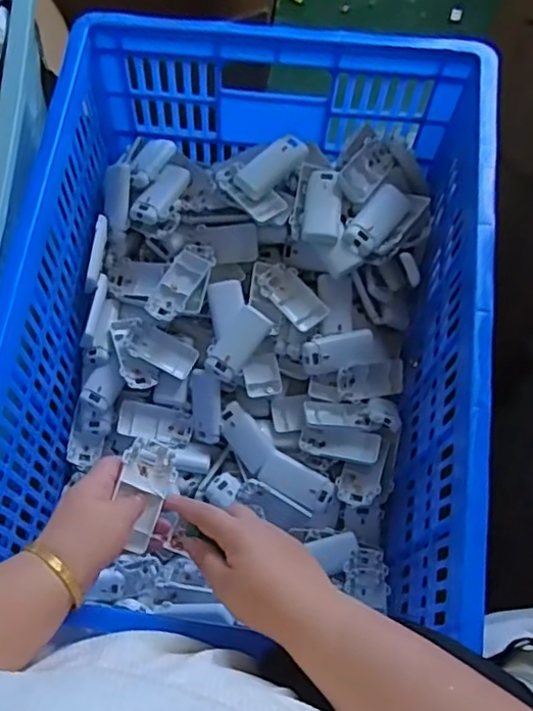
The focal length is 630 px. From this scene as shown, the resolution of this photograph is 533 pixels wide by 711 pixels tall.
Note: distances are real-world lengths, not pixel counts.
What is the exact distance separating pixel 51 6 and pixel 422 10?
0.637 m

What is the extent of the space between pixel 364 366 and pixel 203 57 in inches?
15.42

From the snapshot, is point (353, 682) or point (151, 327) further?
point (151, 327)

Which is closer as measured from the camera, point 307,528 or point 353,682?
point 353,682

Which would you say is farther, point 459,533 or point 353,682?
point 459,533

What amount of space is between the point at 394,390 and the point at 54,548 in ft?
1.628

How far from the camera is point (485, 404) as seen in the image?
22.18 inches

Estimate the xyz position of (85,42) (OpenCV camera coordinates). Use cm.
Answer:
(-19.8, -33.2, 72.4)

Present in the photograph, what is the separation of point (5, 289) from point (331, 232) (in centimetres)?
37.4

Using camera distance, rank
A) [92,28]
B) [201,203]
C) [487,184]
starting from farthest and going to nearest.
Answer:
[201,203] > [92,28] > [487,184]

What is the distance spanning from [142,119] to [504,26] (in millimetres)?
490

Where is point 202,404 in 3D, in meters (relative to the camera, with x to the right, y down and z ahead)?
(-0.081, 0.063, 0.794)

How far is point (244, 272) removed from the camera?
814mm

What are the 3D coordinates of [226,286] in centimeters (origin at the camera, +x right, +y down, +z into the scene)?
(-5.1, -8.1, 79.3)

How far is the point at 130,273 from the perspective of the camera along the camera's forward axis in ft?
2.711

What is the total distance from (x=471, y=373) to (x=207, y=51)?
1.501 feet

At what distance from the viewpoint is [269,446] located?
0.774 meters

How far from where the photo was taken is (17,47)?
2.302ft

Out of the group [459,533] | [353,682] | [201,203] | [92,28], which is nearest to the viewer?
[353,682]

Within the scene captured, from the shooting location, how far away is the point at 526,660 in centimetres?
45.7

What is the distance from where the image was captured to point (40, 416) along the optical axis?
27.10 inches

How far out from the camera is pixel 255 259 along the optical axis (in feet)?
2.673

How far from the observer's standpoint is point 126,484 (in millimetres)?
512
